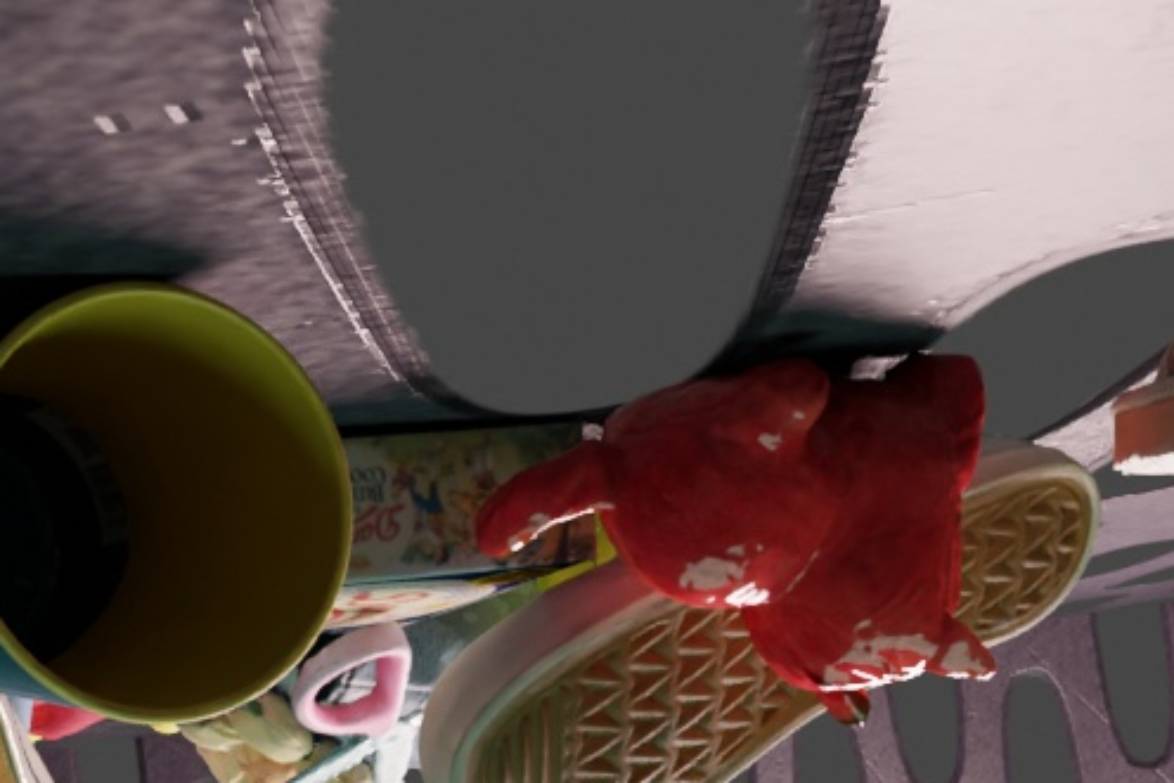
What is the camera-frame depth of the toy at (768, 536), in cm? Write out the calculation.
Edges: (475, 536), (963, 536)
Real size across the line of sight ≈ 12.4 cm
Size in pixels = 963 - 475 = 488 px
Focal length ≈ 2170 px
Distance from the camera = focal length * real size / size in pixels = 2170 * 12.4 / 488 = 55.1 cm
